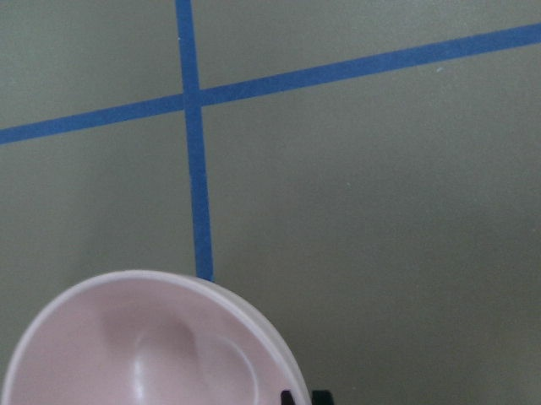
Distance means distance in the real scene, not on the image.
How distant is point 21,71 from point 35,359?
0.184 metres

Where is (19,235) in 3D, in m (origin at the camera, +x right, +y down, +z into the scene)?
(-0.154, 0.021, 0.239)

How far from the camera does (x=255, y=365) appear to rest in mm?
191

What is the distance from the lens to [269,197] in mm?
207

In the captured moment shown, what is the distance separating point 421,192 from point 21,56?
0.853 feet

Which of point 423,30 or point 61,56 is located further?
point 61,56

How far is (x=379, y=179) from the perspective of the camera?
7.70 inches

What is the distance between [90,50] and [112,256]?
0.421ft

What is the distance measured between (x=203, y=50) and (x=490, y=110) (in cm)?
15.5

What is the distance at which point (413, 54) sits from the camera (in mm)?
198

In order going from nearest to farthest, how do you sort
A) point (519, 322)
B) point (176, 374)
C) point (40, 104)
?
1. point (519, 322)
2. point (176, 374)
3. point (40, 104)

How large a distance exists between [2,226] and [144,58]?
0.452 ft

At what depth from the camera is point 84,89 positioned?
239mm

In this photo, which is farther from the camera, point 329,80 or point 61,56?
point 61,56

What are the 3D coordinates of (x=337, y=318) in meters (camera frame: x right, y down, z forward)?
(0.033, 0.058, 0.193)

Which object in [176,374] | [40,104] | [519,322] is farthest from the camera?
[40,104]

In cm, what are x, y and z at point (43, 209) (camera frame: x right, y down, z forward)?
(-13.8, 0.5, 23.7)

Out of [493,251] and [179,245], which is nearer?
[493,251]

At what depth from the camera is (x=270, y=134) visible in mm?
210

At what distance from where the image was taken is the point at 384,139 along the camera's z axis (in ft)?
0.646

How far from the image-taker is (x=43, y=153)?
0.241 metres

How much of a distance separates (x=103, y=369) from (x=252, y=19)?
19.9 centimetres

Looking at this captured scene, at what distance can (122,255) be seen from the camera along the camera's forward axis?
222mm
